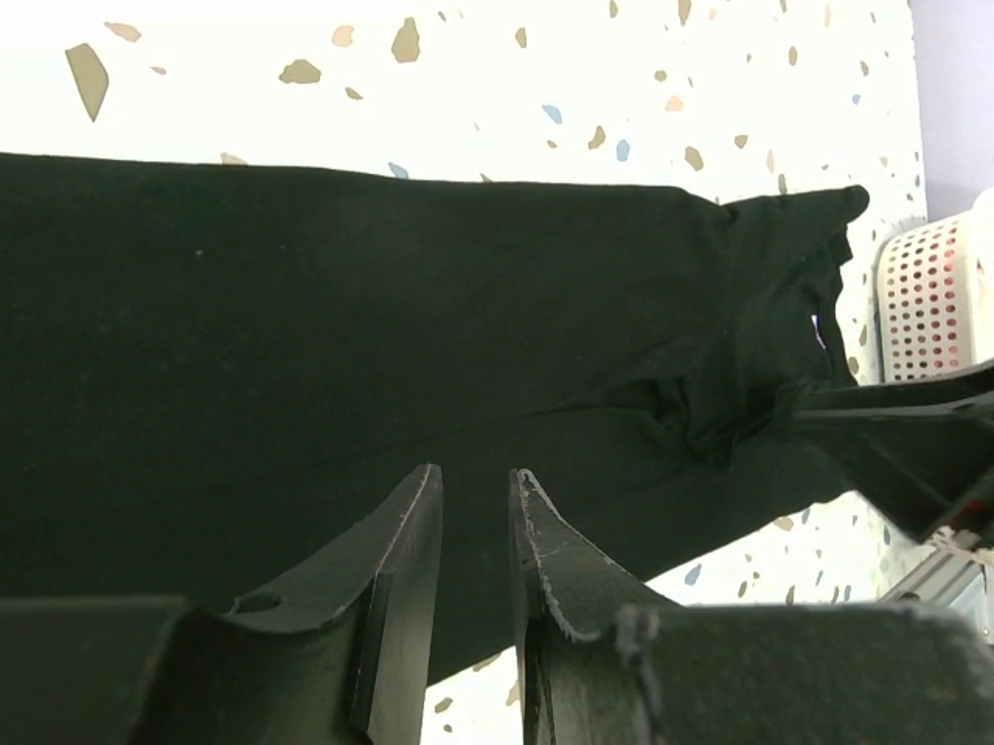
Counting only the direction the gripper points, the black cloth near (239, 348) is ahead of the jaw tips by 3.4 inches.
Horizontally, the black cloth near (239, 348) is offset from the gripper to the left.
